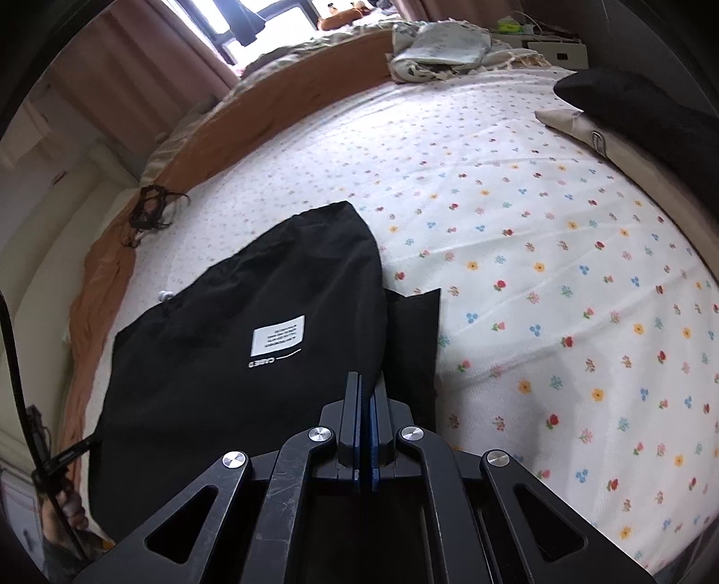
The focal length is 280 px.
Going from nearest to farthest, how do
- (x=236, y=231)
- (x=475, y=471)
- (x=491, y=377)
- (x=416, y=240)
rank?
(x=475, y=471) → (x=491, y=377) → (x=416, y=240) → (x=236, y=231)

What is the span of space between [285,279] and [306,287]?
23 millimetres

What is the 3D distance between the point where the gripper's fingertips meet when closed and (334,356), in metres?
0.03

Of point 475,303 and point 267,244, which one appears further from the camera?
point 267,244

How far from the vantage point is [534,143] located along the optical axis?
0.665ft

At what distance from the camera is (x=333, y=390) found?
13.8 cm

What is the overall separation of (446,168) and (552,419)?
0.23m

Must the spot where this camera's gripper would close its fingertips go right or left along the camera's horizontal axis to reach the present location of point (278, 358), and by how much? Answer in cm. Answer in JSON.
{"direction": "left", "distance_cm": 5.3}

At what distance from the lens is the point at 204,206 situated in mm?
514

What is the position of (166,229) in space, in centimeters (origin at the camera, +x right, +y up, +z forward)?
(-57.3, 22.7, 61.8)

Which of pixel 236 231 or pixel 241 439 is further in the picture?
pixel 236 231

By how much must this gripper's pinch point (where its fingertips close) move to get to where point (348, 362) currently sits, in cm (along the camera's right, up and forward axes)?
(-1.0, 0.9, 0.8)

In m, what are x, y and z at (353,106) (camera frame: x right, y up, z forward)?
(-0.023, 0.403, 0.444)

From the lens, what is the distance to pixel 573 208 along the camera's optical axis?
153 millimetres

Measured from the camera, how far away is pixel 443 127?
281 millimetres

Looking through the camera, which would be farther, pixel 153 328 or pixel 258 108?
pixel 258 108

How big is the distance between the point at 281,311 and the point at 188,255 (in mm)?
343

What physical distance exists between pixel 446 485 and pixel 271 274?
0.19 m

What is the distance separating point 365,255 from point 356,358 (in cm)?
6.9

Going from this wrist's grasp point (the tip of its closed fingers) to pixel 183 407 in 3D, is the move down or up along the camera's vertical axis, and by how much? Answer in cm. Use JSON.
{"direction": "down", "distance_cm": 4.2}

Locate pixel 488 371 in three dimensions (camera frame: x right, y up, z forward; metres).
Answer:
(0.065, -0.033, 0.133)

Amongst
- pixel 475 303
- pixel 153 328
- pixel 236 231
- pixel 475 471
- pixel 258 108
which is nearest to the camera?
pixel 475 471

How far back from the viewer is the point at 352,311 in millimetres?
153

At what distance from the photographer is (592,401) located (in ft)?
0.33

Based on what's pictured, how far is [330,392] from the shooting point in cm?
13.8

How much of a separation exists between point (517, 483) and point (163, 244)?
0.77 meters

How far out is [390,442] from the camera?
76mm
